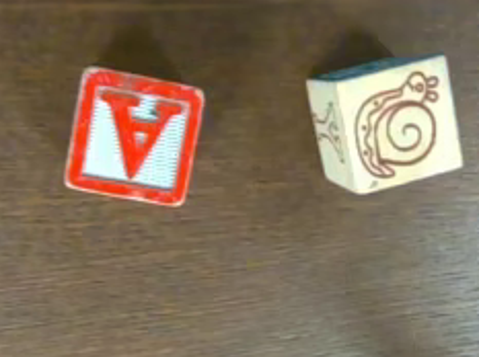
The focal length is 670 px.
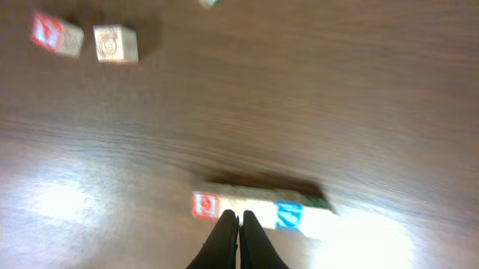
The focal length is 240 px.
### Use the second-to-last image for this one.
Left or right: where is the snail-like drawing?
right

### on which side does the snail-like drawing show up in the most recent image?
left

